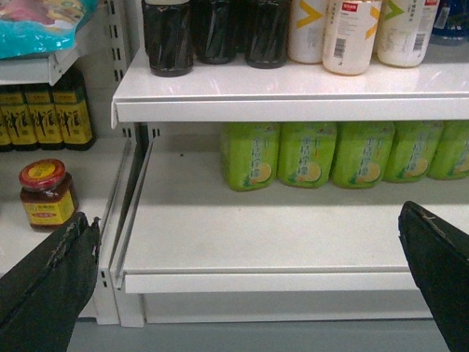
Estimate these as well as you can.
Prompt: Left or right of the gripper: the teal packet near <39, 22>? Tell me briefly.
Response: Compared with the jaws, the teal packet near <39, 22> is off to the left.

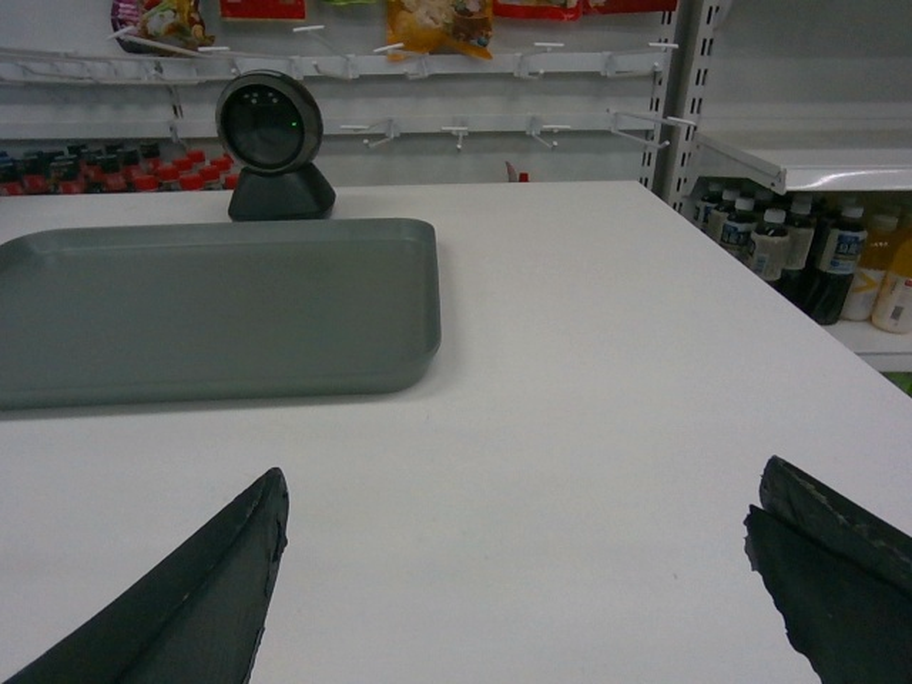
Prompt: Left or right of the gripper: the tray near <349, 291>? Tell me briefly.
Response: Compared with the jaws, the tray near <349, 291> is off to the left.

